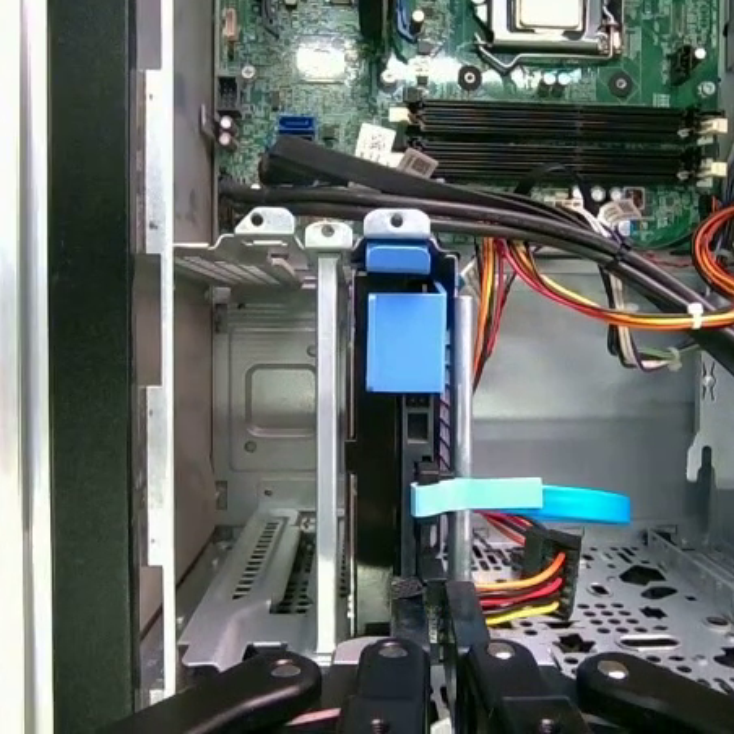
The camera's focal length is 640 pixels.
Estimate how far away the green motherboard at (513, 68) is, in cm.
31.4
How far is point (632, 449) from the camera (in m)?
0.334
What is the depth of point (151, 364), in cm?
15.8
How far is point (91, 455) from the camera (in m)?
0.149
